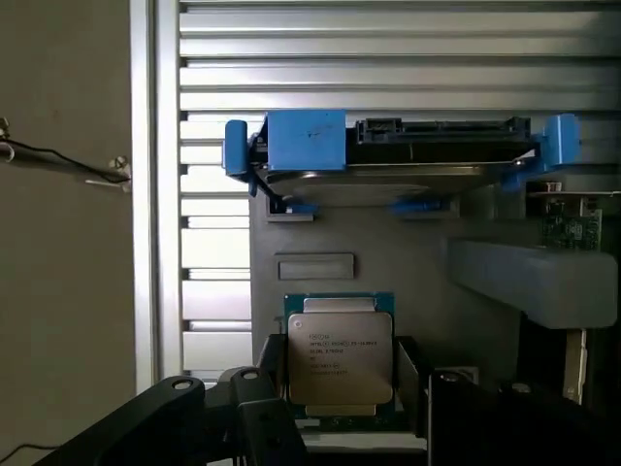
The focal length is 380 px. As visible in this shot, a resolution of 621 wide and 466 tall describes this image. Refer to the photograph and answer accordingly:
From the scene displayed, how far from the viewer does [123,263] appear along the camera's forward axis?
1059mm

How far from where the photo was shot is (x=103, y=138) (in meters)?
1.053

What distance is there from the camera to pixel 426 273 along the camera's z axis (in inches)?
10.78

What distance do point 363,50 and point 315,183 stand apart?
0.572 ft

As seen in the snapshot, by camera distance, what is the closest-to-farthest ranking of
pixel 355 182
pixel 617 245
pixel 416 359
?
pixel 416 359, pixel 355 182, pixel 617 245

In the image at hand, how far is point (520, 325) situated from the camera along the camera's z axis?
10.04 inches

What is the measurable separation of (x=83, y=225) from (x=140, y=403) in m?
1.141

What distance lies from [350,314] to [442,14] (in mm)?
246

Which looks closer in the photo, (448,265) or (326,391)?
(326,391)

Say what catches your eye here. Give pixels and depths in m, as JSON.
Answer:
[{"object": "pale grey block", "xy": [535, 276], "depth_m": 0.147}, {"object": "cpu", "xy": [341, 353], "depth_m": 0.140}, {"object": "silver drive", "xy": [388, 165], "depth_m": 0.128}]

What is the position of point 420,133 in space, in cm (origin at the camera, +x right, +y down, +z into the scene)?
(3.7, -3.4, 12.6)

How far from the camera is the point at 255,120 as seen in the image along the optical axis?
0.916 feet

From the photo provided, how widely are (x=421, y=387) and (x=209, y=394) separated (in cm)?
6.0

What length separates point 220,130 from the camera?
0.278m

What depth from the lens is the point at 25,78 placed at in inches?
42.03

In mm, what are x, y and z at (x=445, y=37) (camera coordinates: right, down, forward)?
(99, -145, 275)

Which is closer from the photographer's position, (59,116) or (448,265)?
(448,265)

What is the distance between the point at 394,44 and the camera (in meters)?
0.276
